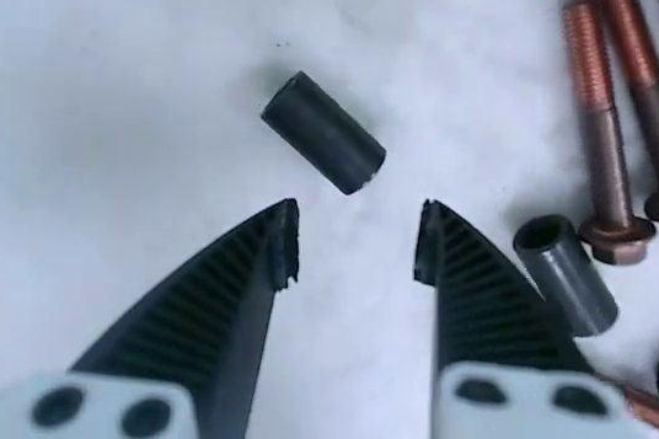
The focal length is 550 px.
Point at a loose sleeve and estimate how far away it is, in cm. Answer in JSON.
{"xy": [325, 150], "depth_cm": 15.9}
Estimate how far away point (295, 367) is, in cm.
18.5
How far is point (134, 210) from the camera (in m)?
0.172
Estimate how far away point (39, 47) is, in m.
0.157
